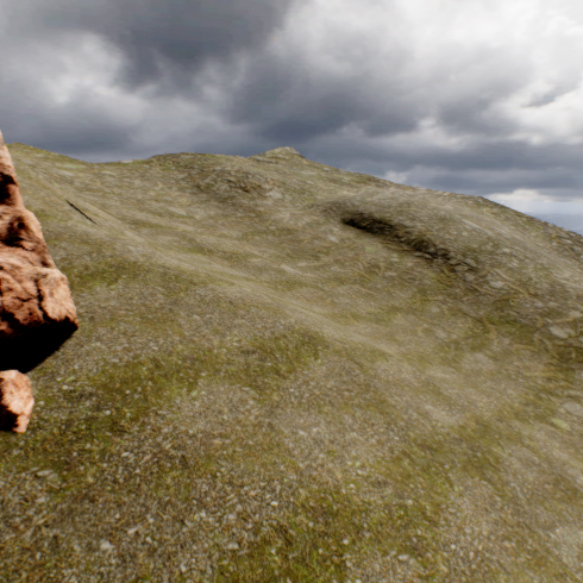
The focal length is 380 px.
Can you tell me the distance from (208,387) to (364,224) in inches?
858

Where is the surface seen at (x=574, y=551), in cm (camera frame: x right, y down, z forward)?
(464, 427, 671)

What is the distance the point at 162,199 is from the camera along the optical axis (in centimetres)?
2467

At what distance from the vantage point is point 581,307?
1891 centimetres

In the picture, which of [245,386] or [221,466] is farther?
[245,386]

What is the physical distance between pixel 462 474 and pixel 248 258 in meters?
12.8

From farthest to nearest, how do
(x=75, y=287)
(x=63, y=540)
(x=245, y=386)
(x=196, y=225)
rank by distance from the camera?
(x=196, y=225) > (x=75, y=287) > (x=245, y=386) > (x=63, y=540)

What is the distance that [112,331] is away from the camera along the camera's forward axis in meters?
6.40

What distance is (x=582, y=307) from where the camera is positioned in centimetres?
1891

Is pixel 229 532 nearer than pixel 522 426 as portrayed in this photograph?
Yes

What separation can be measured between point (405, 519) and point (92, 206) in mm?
14988

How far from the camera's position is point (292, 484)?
201 inches

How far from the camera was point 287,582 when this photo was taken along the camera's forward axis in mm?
4060

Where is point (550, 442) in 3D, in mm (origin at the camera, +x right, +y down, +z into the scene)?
(6848, 3970, 10660)

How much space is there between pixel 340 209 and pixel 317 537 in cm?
2572

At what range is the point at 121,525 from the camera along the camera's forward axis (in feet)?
13.7

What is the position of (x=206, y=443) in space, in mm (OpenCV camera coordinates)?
(-1172, 2058, 5227)

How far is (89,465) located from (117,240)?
20.6ft

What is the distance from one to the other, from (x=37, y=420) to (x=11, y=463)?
577 mm

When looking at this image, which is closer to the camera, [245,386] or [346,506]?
[346,506]

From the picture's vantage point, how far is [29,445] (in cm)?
456

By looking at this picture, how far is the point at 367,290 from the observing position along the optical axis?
18963 millimetres

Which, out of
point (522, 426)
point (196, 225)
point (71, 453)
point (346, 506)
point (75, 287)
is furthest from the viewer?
point (196, 225)
